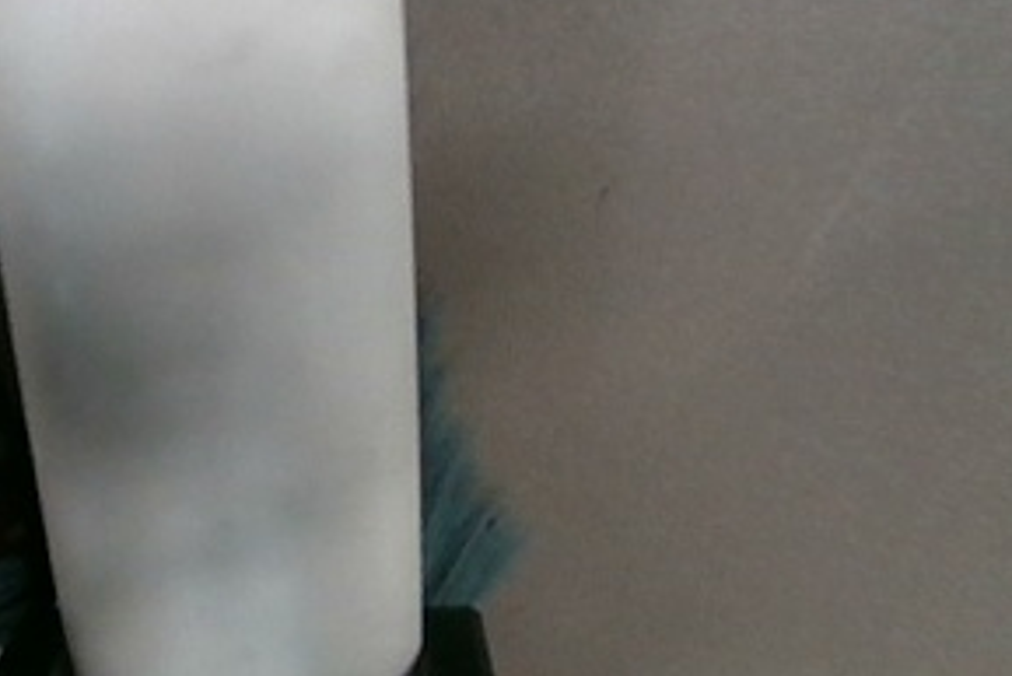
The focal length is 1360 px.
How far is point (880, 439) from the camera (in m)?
0.180
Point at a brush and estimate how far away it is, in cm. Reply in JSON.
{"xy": [211, 253], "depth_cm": 11.9}
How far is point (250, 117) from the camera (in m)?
0.117
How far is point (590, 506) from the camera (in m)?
0.187
